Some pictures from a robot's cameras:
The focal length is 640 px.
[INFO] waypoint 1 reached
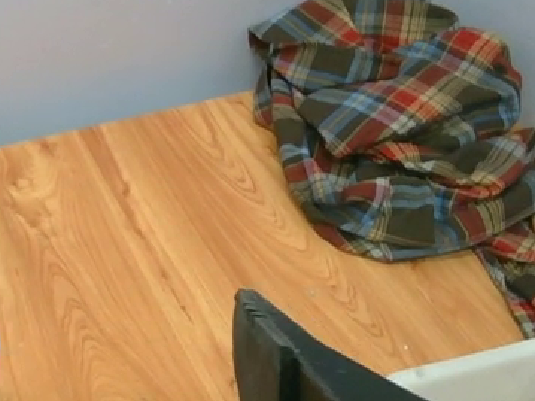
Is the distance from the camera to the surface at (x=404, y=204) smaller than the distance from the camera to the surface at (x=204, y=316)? no
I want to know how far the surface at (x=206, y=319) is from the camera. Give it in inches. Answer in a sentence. The surface at (x=206, y=319) is at a depth of 20.1 inches.
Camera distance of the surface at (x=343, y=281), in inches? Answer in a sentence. The distance between the lens and the surface at (x=343, y=281) is 22.2 inches.
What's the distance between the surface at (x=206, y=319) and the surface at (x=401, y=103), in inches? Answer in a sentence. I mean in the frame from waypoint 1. The real-world distance between the surface at (x=206, y=319) and the surface at (x=401, y=103) is approximately 11.8 inches.
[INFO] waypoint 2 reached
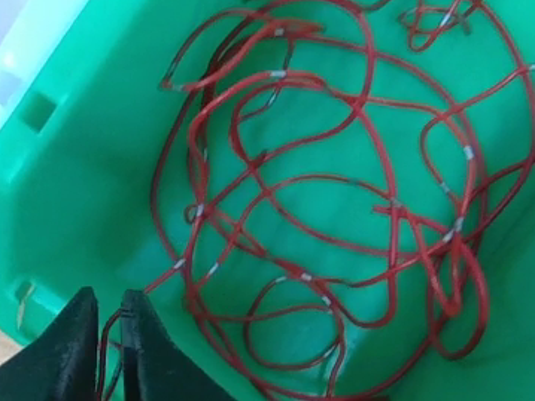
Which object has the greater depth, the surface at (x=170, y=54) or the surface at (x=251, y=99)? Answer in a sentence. Depth comparison of the surface at (x=170, y=54) and the surface at (x=251, y=99): the farther is the surface at (x=251, y=99).
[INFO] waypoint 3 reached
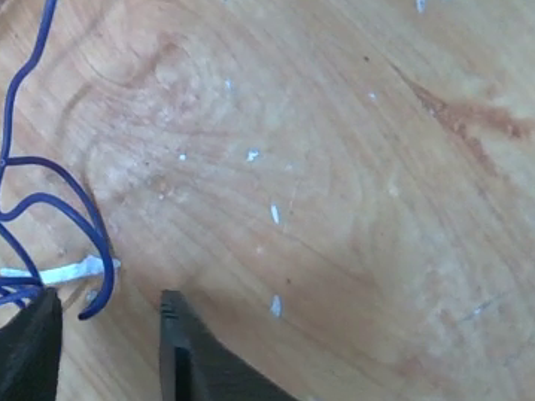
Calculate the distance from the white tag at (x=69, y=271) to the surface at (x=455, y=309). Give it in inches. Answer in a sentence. The vector from the white tag at (x=69, y=271) to the surface at (x=455, y=309) has a length of 3.5 inches.
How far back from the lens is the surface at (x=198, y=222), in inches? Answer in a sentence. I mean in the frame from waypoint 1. Looking through the camera, the surface at (x=198, y=222) is about 23.2 inches away.
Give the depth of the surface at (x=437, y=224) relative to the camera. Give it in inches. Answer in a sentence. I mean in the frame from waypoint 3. The surface at (x=437, y=224) is at a depth of 5.6 inches.
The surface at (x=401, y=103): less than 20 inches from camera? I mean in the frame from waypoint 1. no
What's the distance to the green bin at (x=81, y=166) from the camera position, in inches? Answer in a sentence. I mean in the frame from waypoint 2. The scene depth at the green bin at (x=81, y=166) is 5.7 inches.
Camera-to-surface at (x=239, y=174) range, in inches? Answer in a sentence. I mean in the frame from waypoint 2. The distance from the camera to the surface at (x=239, y=174) is 7.7 inches.
